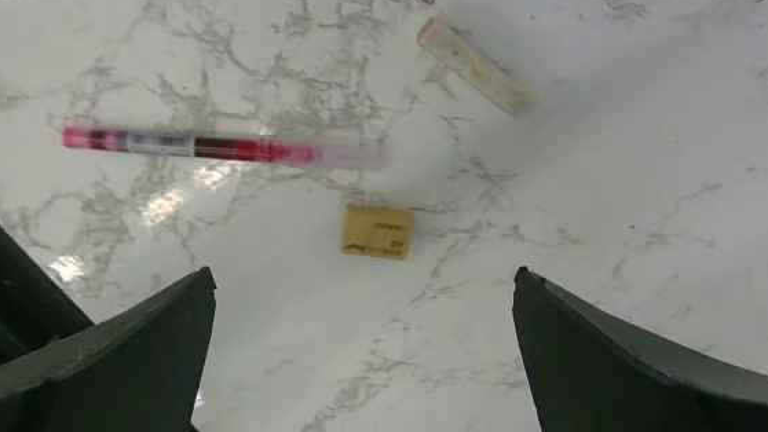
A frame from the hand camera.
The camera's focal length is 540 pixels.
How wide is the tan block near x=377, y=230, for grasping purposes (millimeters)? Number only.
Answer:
33
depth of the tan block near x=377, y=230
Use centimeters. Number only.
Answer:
25.3
